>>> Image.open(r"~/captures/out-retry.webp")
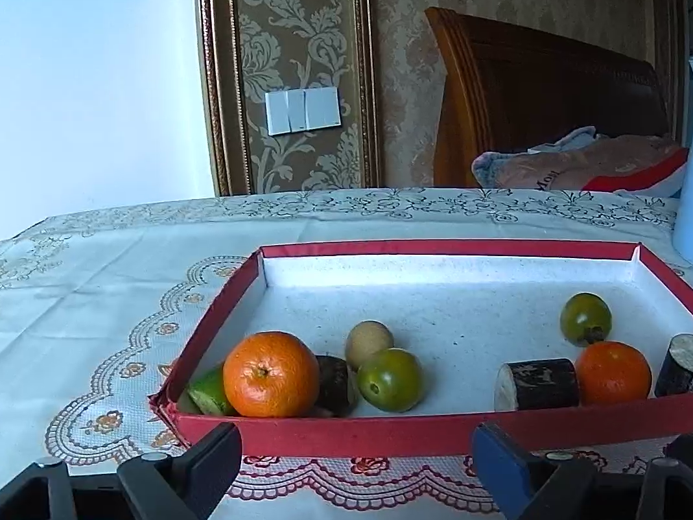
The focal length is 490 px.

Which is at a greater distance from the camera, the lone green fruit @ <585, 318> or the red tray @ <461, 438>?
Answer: The lone green fruit
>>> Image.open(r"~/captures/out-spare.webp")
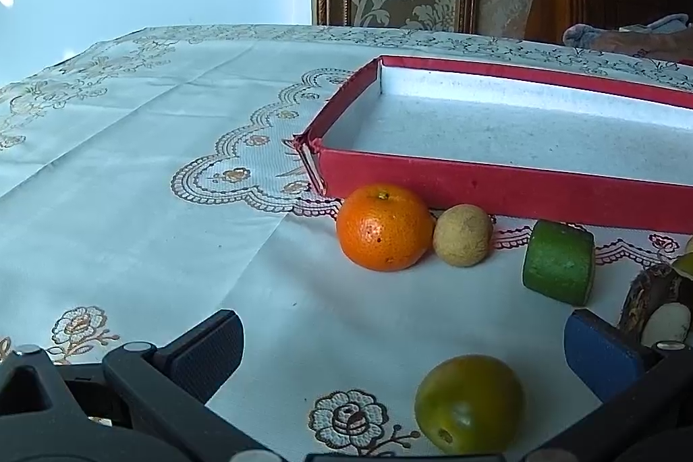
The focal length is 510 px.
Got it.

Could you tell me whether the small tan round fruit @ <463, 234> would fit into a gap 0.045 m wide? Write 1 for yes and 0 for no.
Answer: 1
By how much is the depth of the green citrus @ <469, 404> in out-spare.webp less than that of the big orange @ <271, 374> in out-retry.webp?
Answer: 0.068 m
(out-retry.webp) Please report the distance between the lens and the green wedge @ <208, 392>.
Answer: Around 0.220 m
